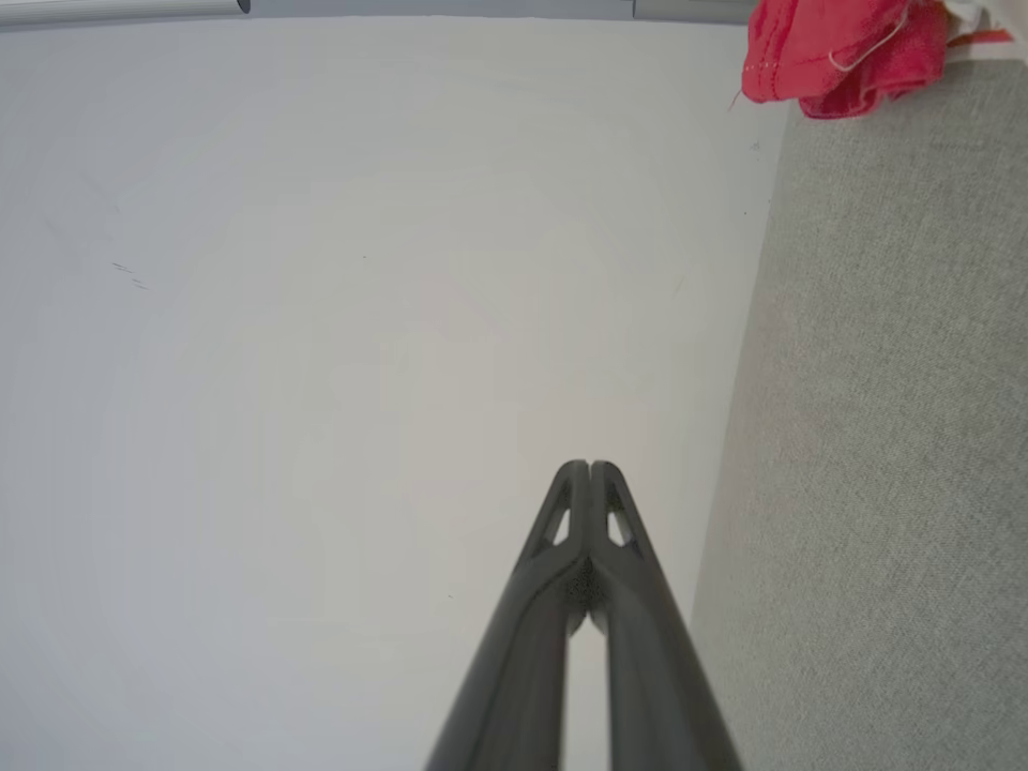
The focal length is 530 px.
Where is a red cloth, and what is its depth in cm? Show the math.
Position in the image: (802, 30)
Endpoints: (746, 59), (943, 59)
Span in pixels = 943 - 746 = 197 px
Real span: about 6.4 cm
Distance = focal length * real span / span in pixels = 530 * 6.4 / 197 = 17.2 cm
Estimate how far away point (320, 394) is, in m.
0.594
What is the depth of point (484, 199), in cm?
52.6
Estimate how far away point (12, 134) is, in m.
0.465
